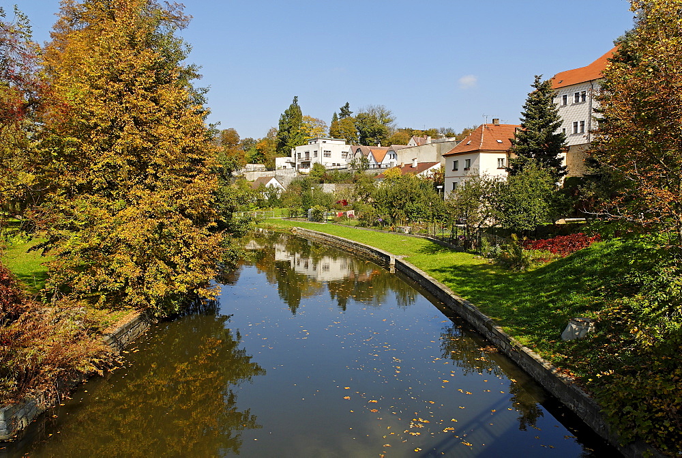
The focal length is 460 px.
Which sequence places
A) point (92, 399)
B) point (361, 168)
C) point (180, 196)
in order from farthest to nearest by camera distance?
point (361, 168)
point (180, 196)
point (92, 399)

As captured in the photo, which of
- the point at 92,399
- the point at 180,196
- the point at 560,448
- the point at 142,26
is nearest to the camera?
the point at 560,448

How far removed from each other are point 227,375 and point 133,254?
4.67m

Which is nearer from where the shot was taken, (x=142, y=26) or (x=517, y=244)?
(x=142, y=26)

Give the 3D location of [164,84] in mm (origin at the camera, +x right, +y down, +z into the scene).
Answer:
(-5773, -4713, 15039)

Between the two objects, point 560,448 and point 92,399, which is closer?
point 560,448

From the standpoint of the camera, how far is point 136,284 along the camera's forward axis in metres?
13.4

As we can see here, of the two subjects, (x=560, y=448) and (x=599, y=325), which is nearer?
(x=560, y=448)

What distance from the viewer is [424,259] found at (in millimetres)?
23938

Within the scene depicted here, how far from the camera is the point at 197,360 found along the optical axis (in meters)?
11.8

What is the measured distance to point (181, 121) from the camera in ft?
48.3

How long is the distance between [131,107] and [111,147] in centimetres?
132

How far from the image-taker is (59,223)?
12.9 meters

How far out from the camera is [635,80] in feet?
30.4

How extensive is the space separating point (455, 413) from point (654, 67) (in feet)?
26.5

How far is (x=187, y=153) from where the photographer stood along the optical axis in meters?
14.9

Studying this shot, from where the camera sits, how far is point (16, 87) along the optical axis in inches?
659

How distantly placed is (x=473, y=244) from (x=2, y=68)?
21.3 meters

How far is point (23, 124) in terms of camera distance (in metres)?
15.2

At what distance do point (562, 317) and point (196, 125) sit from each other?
12332 millimetres

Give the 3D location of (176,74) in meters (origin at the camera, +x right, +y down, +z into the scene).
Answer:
(-5.57, -5.26, 15.60)

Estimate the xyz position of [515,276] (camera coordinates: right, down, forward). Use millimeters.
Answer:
(6581, 1777, 17344)

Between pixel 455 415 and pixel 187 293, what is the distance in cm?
1036
